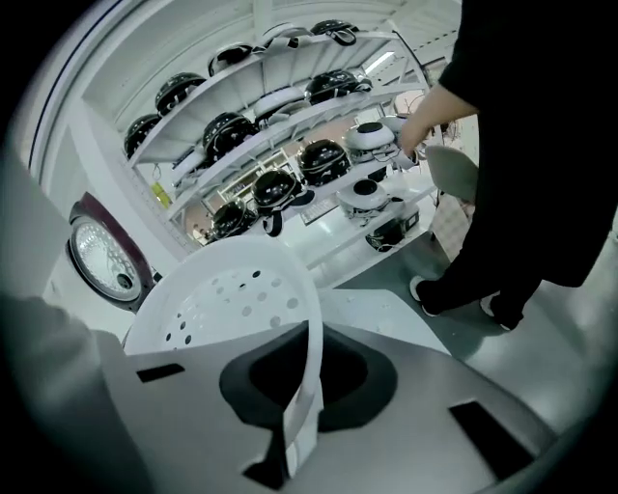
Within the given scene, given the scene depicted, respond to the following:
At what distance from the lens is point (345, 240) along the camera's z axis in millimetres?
1049

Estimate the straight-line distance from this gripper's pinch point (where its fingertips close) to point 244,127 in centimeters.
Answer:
93.4

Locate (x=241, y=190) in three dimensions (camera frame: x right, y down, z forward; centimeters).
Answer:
(-280.5, -243.9, 526.2)

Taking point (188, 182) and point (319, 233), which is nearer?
point (188, 182)

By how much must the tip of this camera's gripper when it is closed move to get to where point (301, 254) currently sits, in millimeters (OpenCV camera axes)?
(-80, -31, 1094)

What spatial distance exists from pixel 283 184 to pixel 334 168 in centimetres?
32.8

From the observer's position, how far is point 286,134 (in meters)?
0.964

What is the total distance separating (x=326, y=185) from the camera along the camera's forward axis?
2.812 feet

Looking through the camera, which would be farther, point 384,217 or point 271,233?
point 384,217

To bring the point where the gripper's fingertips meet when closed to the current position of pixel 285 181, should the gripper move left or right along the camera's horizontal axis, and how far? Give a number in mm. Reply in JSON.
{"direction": "left", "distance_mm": 163}

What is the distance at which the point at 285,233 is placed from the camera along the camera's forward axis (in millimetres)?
1707

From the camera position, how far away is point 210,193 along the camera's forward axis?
1.151m

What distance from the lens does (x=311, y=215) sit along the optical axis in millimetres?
1690

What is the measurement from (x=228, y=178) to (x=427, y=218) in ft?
6.853

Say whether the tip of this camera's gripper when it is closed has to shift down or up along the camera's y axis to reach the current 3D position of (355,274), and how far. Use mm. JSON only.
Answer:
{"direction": "down", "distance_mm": 167}

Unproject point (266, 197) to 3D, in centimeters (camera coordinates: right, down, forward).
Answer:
(-28.6, -33.6, 85.1)

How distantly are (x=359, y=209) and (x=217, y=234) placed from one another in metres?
1.091

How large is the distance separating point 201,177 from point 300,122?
0.591 metres

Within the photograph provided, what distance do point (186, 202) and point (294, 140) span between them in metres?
0.988

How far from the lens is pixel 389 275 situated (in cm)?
106.9

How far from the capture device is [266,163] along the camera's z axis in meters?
5.014

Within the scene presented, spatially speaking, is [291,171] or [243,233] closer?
[243,233]

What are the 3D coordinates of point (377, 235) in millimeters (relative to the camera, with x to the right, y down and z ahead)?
(612, -149, 1314)

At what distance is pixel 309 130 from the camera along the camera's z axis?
3.487ft

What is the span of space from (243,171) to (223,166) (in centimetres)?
60.9

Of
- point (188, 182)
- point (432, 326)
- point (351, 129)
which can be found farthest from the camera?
point (351, 129)

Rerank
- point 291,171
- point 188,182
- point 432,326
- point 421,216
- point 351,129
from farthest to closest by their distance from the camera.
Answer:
point 291,171, point 421,216, point 351,129, point 432,326, point 188,182
